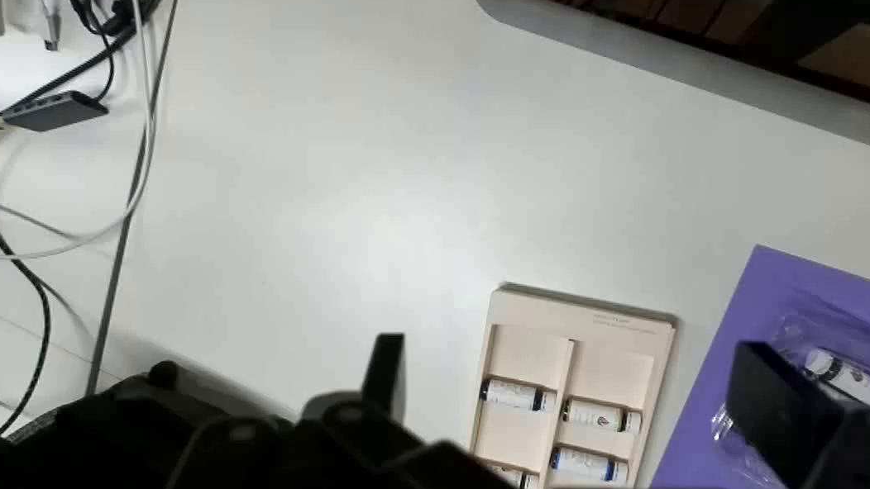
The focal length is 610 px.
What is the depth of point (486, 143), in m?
0.633
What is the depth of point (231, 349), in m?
0.753
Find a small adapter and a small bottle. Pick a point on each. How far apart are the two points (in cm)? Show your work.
Small adapter: at (69, 107), depth ≈ 71.7 cm
Small bottle: at (504, 392), depth ≈ 66.1 cm
Offset in the image plane ≈ 60.5 cm
Depth offset = 71.7 - 66.1 = 5.6 cm
Straight-line distance = sqrt(offset in the image plane^2 + depth offset^2) = sqrt(60.5^2 + 5.6^2) = 60.8 cm
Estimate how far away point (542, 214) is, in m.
0.633
